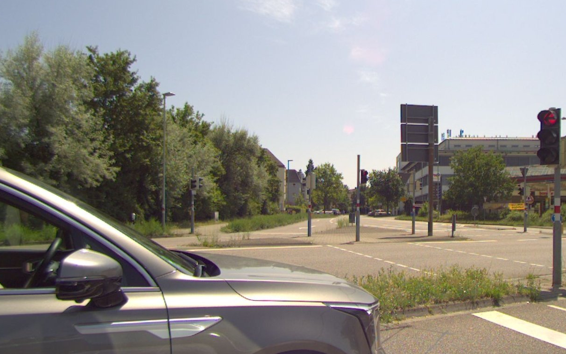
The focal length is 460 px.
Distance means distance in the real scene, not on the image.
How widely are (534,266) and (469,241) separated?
7.88 m

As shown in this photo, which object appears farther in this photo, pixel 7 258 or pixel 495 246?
pixel 495 246

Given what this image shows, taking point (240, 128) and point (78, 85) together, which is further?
point (240, 128)

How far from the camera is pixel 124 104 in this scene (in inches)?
1068

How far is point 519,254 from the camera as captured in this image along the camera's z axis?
13.5 metres

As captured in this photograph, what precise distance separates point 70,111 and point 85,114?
5.27 feet

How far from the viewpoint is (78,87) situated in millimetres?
24778

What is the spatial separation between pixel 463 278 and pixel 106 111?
2527 centimetres

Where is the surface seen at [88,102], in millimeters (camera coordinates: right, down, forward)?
(-10322, -3784, 26208)

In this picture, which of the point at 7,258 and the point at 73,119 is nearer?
the point at 7,258

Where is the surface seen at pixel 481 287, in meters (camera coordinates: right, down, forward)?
(3.27, 1.74, 7.20)

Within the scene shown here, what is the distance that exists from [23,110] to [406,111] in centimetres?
1994

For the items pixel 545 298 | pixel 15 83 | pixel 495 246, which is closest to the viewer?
pixel 545 298

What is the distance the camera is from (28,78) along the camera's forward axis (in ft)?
76.9

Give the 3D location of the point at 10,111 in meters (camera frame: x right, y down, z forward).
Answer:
(-11.80, -2.71, 21.67)

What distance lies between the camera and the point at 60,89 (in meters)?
22.9

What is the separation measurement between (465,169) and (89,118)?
45.4m

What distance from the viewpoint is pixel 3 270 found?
304 cm

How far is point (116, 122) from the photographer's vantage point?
26907mm

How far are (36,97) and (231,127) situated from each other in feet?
73.5

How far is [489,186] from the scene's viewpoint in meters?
56.5

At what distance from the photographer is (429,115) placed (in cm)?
2411

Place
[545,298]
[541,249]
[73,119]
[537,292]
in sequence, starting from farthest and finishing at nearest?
[73,119]
[541,249]
[537,292]
[545,298]
